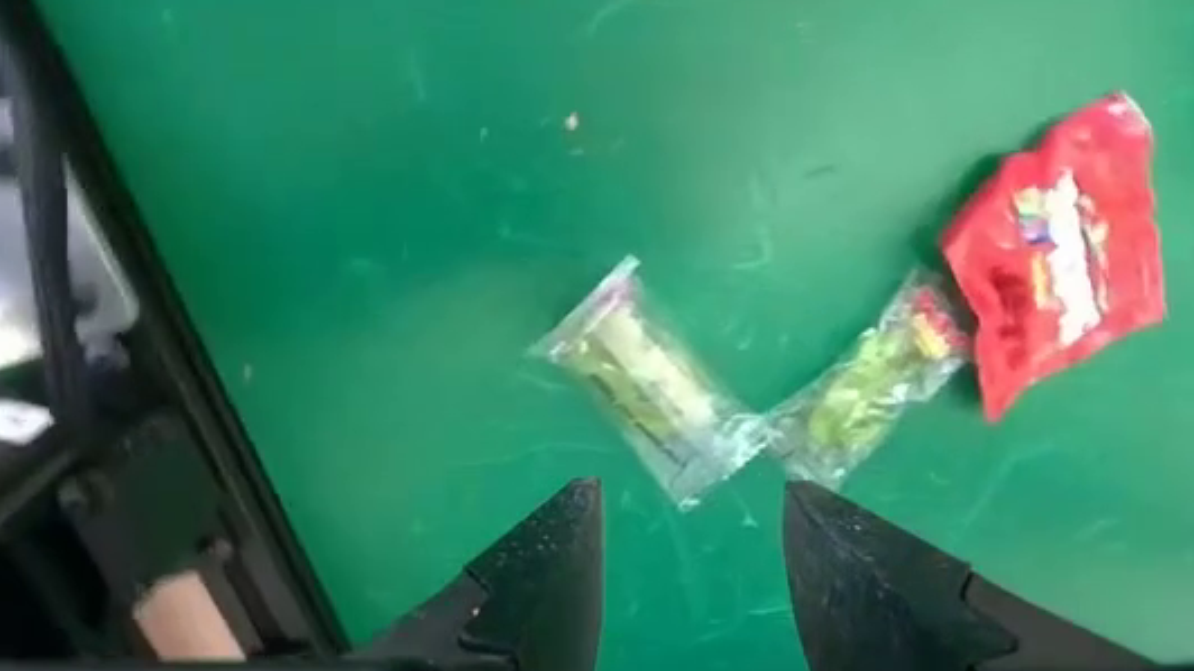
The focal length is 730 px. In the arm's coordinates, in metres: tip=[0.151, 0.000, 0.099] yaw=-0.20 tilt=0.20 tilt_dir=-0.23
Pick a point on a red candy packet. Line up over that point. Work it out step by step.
Red candy packet: pixel (1051, 241)
Spot straight below the gripper: (596, 331)
Error right in the picture ~ 0.133 m
Error up in the picture ~ 0.021 m
Picture right, in the arm's axes = (cos(yaw), sin(yaw)) = (cos(-0.20), sin(-0.20)) = (0.980, -0.199)
Picture up, in the arm's axes = (-sin(yaw), cos(yaw)) = (0.199, 0.980)
Move = error right * picture right + error up * picture up = 0.133 * (0.980, -0.199) + 0.021 * (0.199, 0.980) = (0.135, -0.006) m
New position = tip + move = (0.151, 0.000) + (0.135, -0.006) = (0.286, -0.006) m
Distance to move = sqrt(0.135**2 + (-0.006)**2) = 0.135 m
Already lined up (within 0.02 m)? 0.135 >= 0.02, so no
